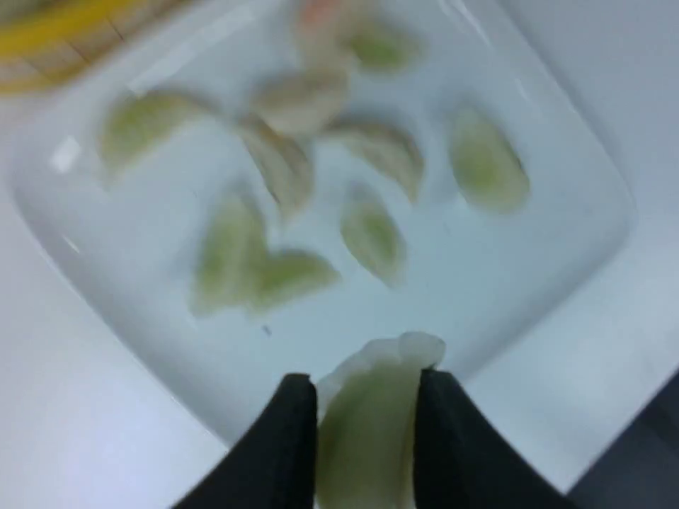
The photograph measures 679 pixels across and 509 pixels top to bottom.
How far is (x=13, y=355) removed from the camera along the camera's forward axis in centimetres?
28.7

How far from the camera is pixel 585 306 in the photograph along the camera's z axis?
33.9 cm

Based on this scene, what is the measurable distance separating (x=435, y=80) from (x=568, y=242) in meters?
0.109

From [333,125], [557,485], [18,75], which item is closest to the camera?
[18,75]

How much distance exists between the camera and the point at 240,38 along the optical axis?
0.978 ft

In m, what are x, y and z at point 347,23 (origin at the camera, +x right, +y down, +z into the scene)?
(0.004, -0.105, 0.292)

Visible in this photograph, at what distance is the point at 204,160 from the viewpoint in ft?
0.971

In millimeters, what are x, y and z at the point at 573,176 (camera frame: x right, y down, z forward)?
(121, -40, 330)

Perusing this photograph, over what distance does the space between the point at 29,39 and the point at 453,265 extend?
0.207m

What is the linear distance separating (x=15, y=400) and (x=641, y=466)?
435mm

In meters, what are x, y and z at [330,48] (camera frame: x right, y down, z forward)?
(-0.004, -0.095, 0.296)

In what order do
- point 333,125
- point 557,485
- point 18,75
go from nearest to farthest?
point 18,75 < point 333,125 < point 557,485

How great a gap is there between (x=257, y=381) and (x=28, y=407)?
101 mm

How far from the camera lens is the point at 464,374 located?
32.2 centimetres

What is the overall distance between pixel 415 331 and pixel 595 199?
11.8 cm

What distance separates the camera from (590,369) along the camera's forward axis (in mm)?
342

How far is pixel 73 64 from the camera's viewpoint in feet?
0.901

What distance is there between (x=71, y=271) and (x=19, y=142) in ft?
0.192

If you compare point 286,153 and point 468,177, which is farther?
point 468,177

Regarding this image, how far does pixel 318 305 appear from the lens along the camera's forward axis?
0.309m

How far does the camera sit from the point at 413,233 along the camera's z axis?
1.039 ft

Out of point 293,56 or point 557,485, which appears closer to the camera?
point 293,56

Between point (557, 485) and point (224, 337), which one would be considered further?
point (557, 485)
